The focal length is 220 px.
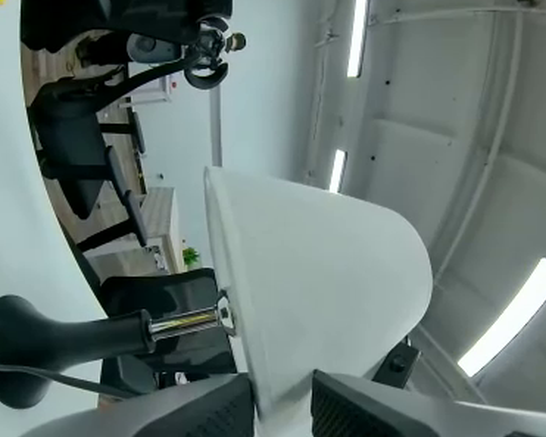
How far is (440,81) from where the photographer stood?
1973mm

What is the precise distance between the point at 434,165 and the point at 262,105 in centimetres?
261.3

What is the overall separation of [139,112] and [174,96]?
0.570m

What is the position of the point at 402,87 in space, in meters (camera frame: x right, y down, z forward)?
(1.589, -1.717, 2.461)

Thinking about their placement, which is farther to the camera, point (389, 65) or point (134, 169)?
point (134, 169)

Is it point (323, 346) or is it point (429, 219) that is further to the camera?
point (429, 219)

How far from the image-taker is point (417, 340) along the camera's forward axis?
6.814ft

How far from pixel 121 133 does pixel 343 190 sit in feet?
10.646

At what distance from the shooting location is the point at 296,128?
3781 mm

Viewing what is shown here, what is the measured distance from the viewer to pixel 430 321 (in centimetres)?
223.8

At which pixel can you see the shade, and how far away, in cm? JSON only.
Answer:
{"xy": [306, 280], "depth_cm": 10.2}

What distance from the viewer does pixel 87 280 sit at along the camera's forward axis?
0.717 m

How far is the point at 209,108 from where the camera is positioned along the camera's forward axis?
328.7 cm

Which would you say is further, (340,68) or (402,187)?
(340,68)

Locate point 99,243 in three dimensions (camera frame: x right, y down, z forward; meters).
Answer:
(-0.677, 0.072, 0.745)

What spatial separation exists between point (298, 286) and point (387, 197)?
3200 millimetres

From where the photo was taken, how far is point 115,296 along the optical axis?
30.88 inches

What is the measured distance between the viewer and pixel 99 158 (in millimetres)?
972
